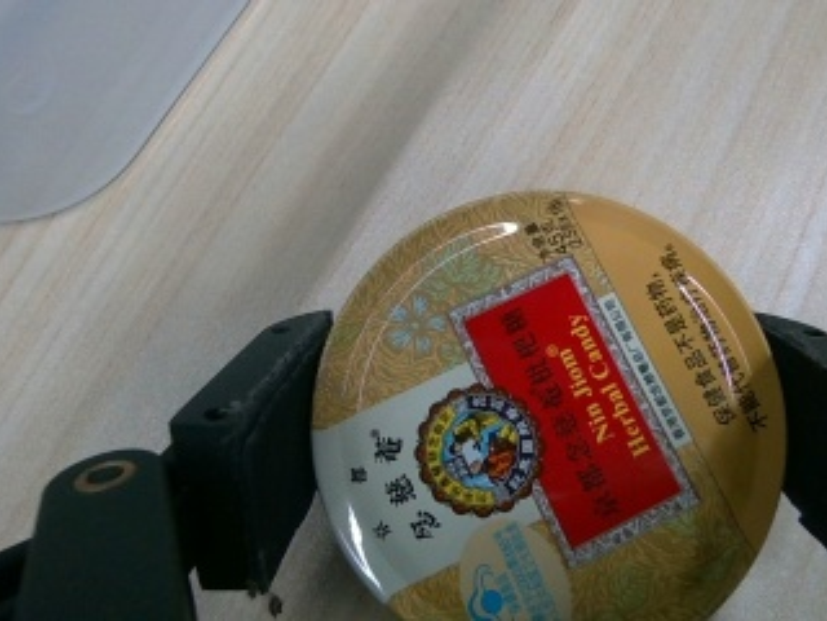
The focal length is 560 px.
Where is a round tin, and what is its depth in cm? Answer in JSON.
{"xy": [551, 415], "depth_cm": 8.3}
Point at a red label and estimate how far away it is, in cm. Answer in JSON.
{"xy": [608, 479], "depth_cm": 8.1}
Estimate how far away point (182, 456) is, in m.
0.063
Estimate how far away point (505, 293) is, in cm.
7.4
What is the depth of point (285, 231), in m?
0.112
